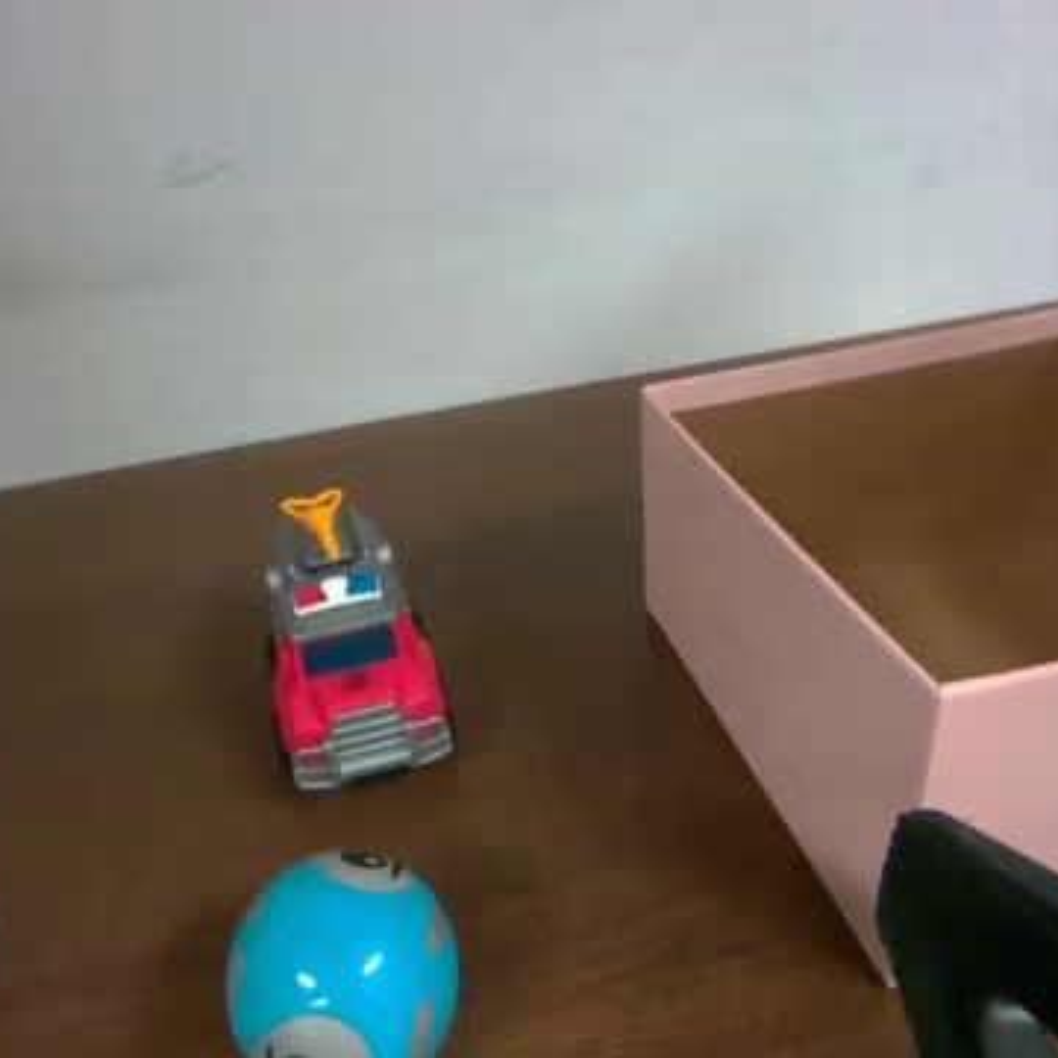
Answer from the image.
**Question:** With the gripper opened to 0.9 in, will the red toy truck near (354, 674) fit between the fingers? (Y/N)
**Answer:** N

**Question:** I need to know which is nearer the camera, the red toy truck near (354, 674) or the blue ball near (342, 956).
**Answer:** Going with the blue ball.

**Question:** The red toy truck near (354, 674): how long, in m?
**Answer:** It's 0.109 m long.

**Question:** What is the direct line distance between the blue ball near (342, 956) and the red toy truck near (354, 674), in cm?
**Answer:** I'd say 12.1 cm.

